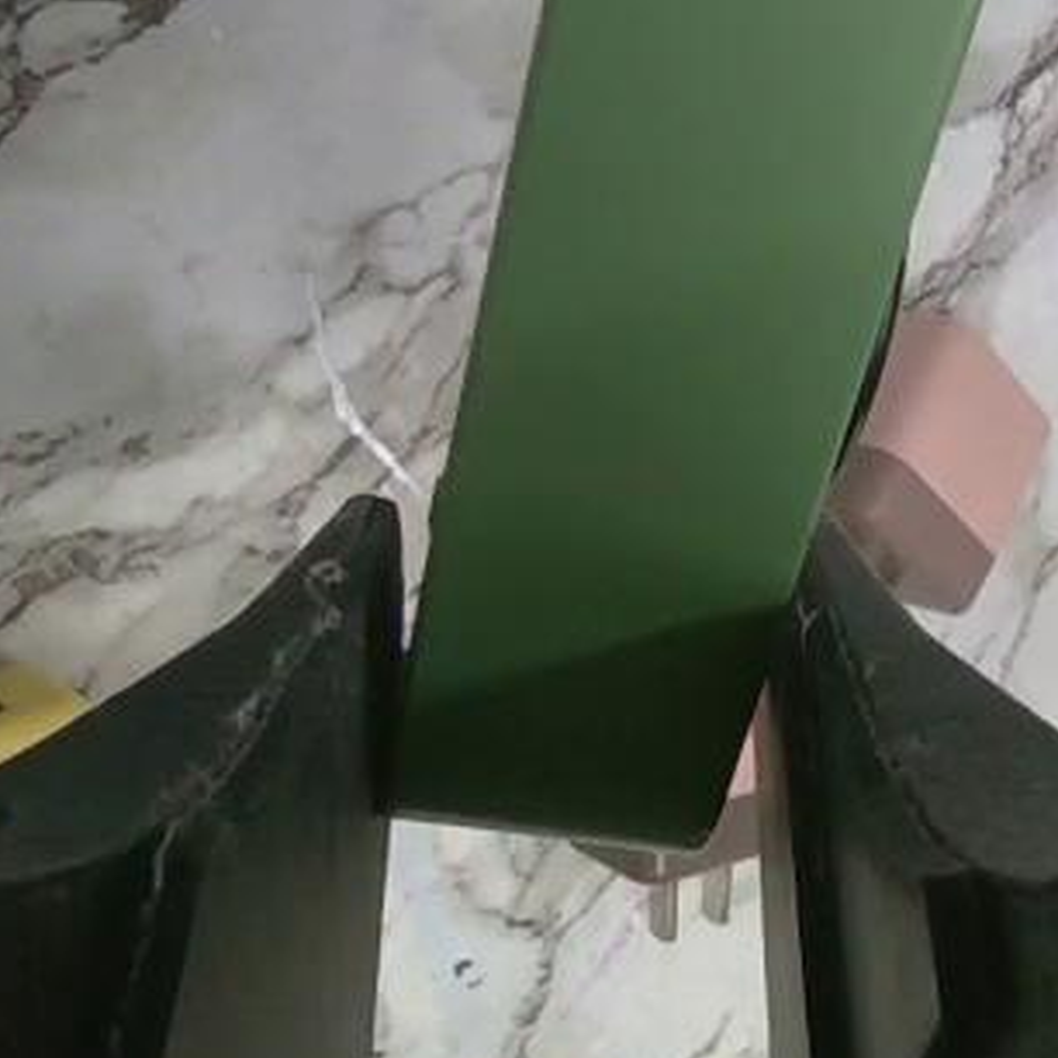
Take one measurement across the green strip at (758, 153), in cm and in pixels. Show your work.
True size ≈ 2.8 cm
Edge pixels: (531, 88), (913, 198)
Size in pixels = √((913 - 531)² + (198 - 88)²) = 398 px
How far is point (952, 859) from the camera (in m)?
0.061
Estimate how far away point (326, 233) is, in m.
0.228
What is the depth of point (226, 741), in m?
0.086
